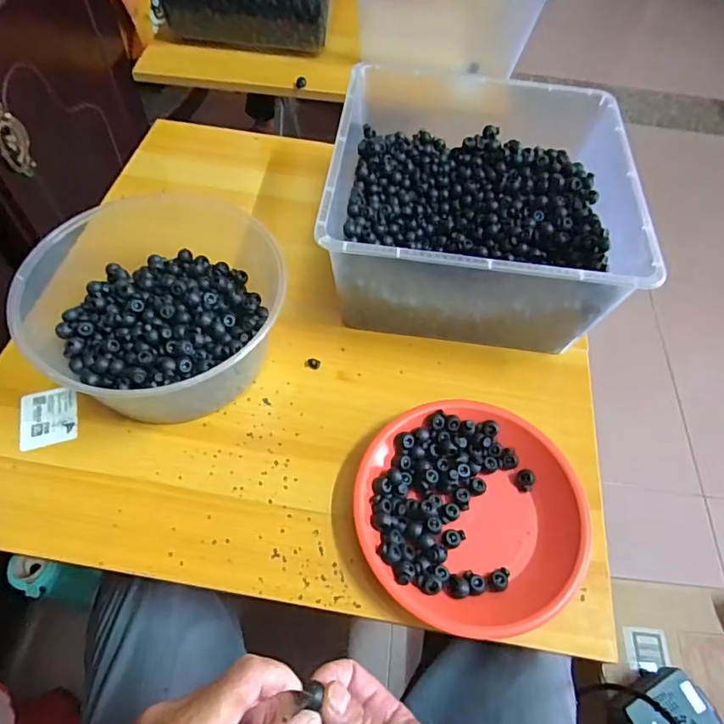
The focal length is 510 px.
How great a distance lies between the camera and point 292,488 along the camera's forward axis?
0.459 meters

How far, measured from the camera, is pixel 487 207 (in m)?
0.587

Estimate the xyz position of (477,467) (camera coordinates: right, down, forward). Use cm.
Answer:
(10.4, 9.5, 46.2)

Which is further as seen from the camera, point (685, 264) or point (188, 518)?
point (685, 264)

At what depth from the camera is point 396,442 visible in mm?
466

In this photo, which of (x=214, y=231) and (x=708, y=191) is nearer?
(x=214, y=231)

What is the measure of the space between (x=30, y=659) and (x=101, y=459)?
0.582 metres

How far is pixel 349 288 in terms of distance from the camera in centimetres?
49.3

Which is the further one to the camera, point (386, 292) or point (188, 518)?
point (386, 292)

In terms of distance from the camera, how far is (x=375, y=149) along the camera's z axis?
59.2 cm

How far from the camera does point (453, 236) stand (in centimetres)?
59.4

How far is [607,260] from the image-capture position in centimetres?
50.1

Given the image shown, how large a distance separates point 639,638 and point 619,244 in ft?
1.425

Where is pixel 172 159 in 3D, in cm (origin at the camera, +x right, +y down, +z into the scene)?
(-25.6, -27.3, 69.0)

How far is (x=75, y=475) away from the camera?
46.0 centimetres

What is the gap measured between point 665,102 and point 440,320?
4.962 feet

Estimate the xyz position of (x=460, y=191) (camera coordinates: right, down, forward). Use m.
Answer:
(0.116, -0.201, 0.602)

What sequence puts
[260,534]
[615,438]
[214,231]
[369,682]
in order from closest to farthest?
[369,682]
[260,534]
[214,231]
[615,438]

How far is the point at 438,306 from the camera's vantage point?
0.509 metres

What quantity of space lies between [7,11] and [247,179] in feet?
0.974

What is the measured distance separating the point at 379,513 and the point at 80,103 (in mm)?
679

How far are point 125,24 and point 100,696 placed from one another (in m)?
1.429

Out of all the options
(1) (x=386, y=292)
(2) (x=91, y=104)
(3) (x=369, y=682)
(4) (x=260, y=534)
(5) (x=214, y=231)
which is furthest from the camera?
(2) (x=91, y=104)
